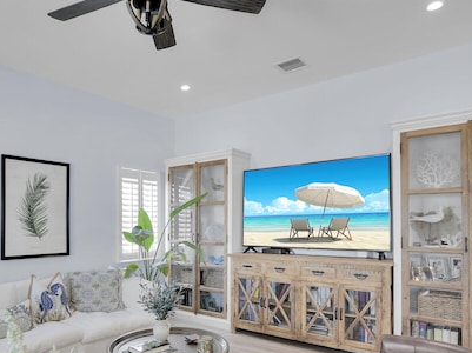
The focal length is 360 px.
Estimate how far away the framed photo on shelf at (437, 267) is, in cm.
312.5
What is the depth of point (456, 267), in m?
3.047
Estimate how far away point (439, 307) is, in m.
3.102
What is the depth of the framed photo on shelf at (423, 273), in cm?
320.1
